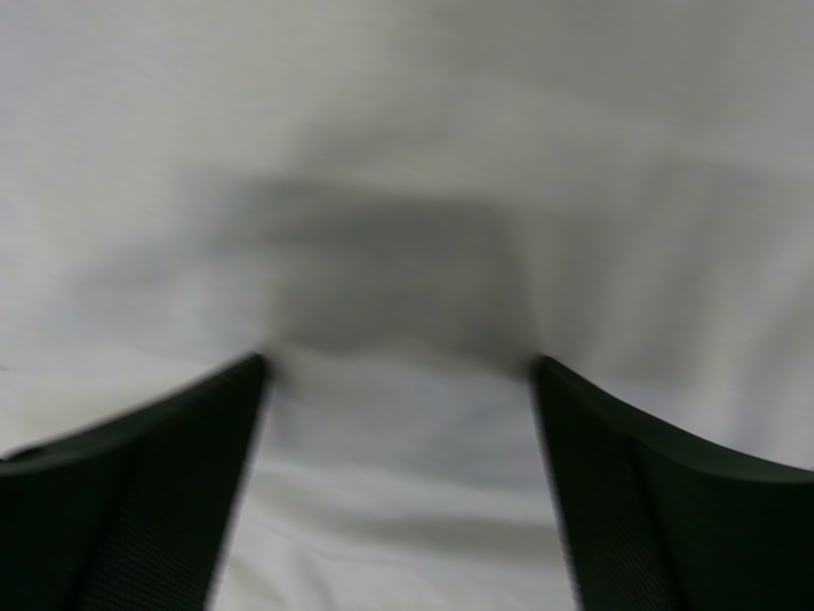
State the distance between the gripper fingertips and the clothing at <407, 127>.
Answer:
That's about 2.7 inches.
